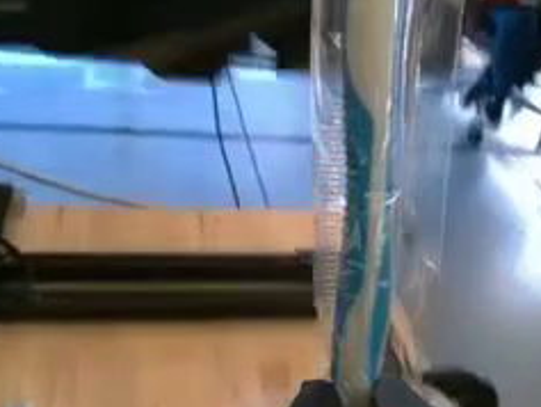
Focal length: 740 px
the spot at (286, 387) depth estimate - 0.54 m.
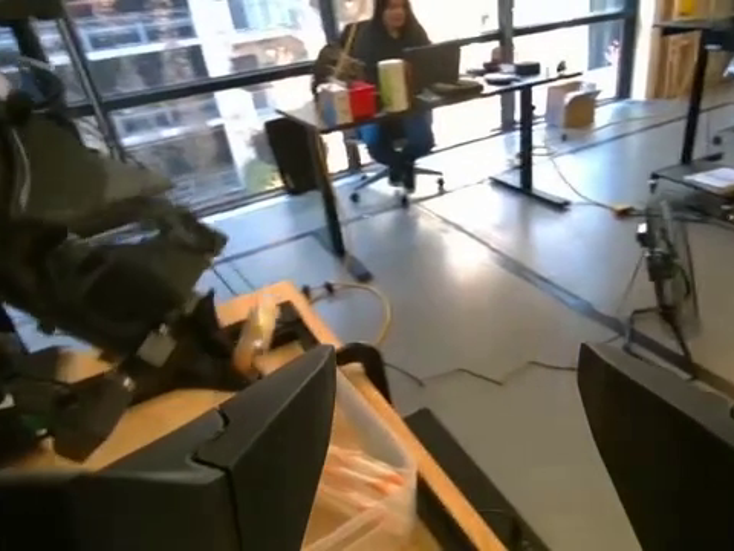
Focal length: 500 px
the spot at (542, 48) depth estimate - 4.54 m.
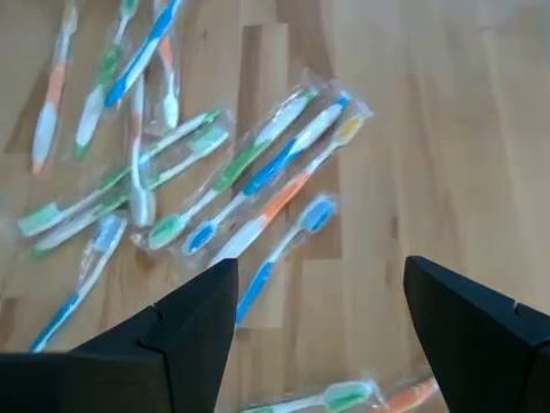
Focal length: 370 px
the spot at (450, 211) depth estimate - 0.28 m.
